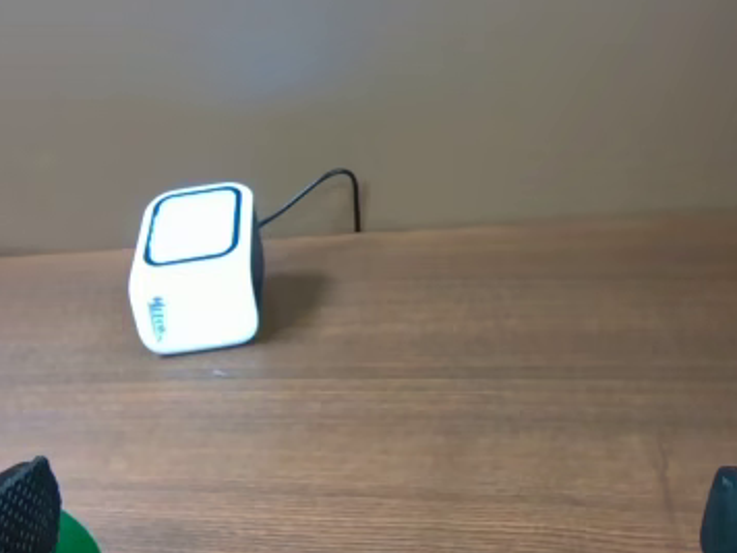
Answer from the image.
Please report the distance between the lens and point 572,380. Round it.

Estimated at 0.41 m.

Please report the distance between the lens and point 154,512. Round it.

Estimated at 0.36 m.

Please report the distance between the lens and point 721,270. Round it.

Estimated at 0.49 m.

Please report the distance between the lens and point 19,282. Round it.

Estimated at 0.66 m.

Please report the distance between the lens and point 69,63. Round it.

Estimated at 0.61 m.

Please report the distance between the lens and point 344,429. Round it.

Estimated at 0.40 m.

